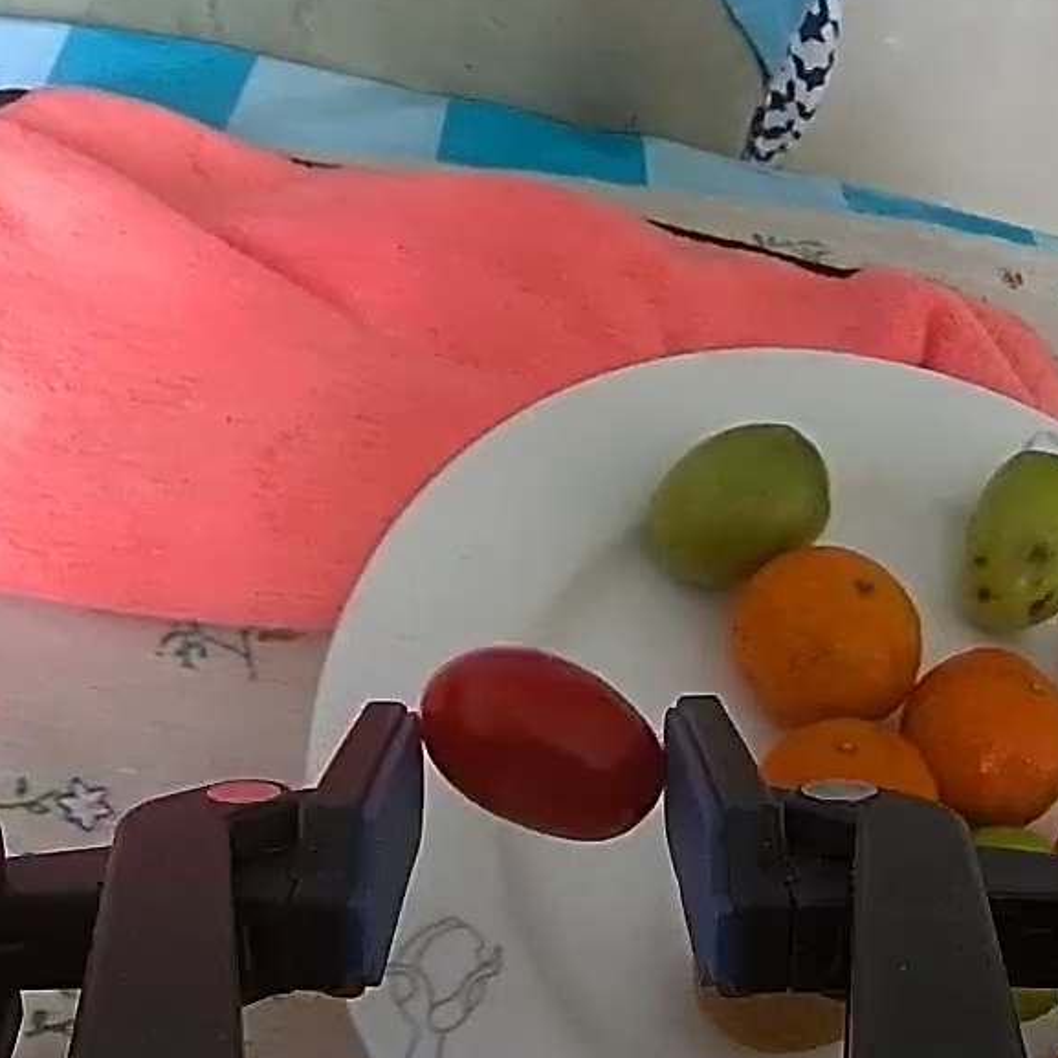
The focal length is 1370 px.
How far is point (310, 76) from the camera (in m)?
0.377
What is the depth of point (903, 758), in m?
0.212
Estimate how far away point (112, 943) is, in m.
0.078
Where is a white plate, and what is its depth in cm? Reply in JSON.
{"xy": [536, 532], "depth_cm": 25.3}
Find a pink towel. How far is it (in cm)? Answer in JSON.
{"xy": [224, 367], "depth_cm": 25.2}
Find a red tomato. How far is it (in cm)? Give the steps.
Location: (545, 743)
Edges: (504, 818), (580, 666)
Apparent size = √((580 − 504)² + (818 − 666)²) = 170 px
True size ≈ 1.8 cm
Depth = focal length × true size ÷ apparent size = 1370 × 1.8 ÷ 170 = 14.5 cm
